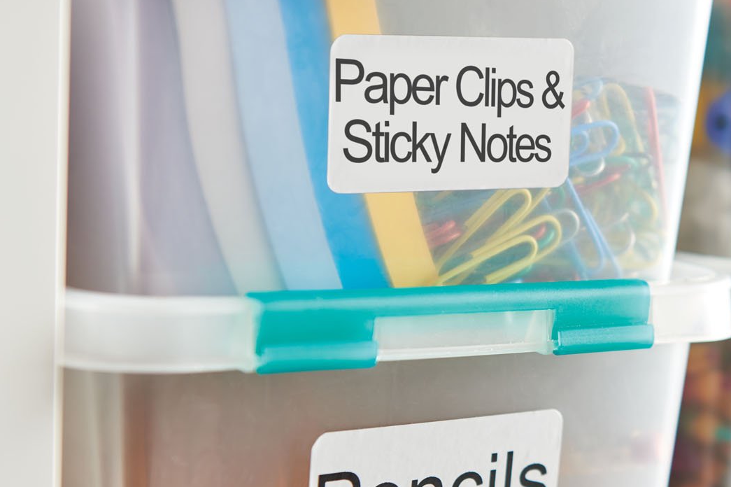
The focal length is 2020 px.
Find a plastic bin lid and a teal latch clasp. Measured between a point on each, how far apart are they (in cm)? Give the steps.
Plastic bin lid: pixel (390, 325), depth ≈ 42.1 cm
Teal latch clasp: pixel (358, 315), depth ≈ 41.5 cm
Gap in the image plane ≈ 0.7 cm
Depth gap = 42.1 − 41.5 = 0.6 cm
Distance = √(gap in the image plane² + depth gap²) = √(0.7² + 0.6²) = 0.9 cm
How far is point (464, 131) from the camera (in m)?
0.421
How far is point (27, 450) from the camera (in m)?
0.394
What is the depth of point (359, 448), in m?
0.426
